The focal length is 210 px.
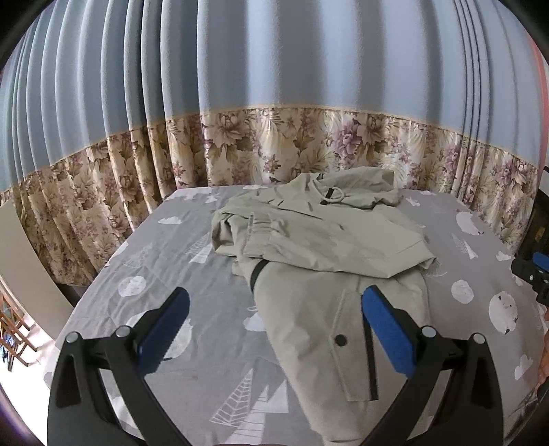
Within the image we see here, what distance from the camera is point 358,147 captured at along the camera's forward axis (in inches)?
25.25

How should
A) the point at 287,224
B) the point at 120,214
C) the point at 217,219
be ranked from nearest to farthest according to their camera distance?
1. the point at 287,224
2. the point at 217,219
3. the point at 120,214

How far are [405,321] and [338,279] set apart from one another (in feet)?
0.68

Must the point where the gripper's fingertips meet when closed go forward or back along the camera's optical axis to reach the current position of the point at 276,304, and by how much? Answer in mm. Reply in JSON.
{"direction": "forward", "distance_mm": 103}

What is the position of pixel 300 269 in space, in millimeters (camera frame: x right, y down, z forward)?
(34, 58, 275)

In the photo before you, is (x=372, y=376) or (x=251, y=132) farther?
(x=251, y=132)

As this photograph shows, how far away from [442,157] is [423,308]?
711 millimetres

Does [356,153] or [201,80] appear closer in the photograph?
[201,80]

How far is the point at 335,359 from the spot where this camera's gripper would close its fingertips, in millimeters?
136

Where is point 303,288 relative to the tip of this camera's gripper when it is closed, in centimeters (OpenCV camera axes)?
(3.4, 4.2, 11.8)

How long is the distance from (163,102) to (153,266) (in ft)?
1.73

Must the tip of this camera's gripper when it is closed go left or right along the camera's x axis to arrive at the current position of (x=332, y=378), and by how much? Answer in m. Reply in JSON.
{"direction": "right", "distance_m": 0.057}

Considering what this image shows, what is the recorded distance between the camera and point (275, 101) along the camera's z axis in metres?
0.54

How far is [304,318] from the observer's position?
0.714ft

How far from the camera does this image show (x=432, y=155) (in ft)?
2.20

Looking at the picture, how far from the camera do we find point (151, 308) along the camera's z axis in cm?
27.4

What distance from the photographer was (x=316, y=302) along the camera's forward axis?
238mm

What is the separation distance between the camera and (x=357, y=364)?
0.18m

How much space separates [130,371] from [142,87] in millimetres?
814

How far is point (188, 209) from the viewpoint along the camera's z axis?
54.7 centimetres

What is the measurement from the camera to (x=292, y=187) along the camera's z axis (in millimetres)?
562

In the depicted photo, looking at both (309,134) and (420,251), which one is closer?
(420,251)

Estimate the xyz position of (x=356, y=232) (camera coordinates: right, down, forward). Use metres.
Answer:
(0.158, 0.014, 0.390)

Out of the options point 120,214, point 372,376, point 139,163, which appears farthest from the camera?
point 120,214

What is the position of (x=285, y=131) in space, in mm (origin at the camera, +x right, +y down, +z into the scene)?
(31, -284, 598)

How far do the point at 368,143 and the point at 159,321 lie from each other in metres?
0.79

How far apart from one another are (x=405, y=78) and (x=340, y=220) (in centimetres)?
58.3
